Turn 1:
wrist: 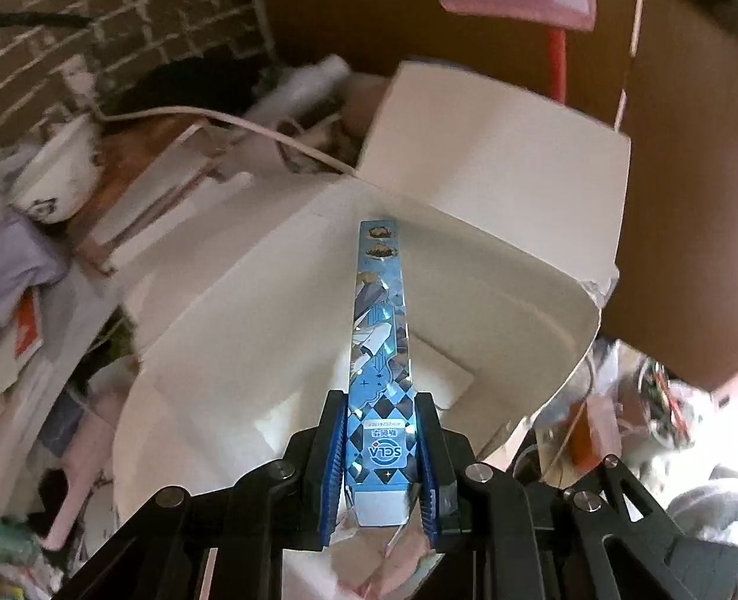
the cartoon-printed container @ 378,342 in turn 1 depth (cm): 12.6
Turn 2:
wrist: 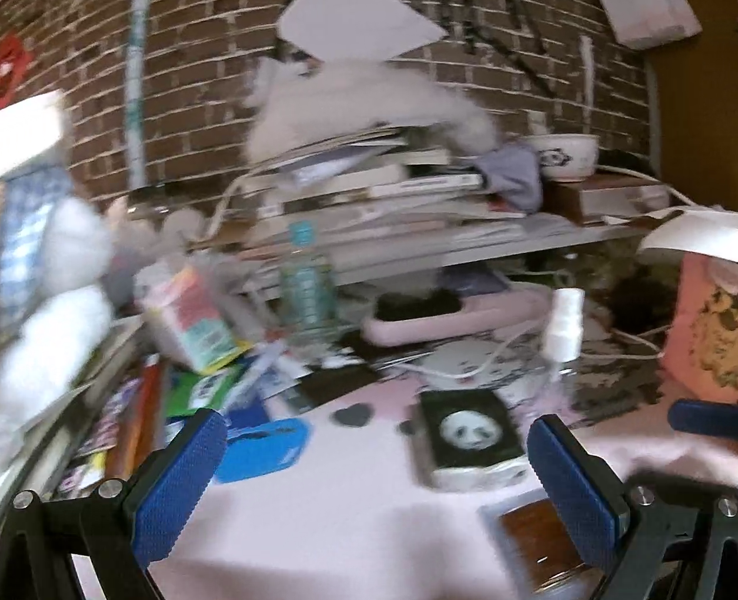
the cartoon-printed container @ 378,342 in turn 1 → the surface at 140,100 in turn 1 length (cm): 39.7
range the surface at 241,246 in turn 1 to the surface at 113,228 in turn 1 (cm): 17.8
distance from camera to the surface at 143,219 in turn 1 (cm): 27.4
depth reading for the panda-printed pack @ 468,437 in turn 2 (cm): 18.7
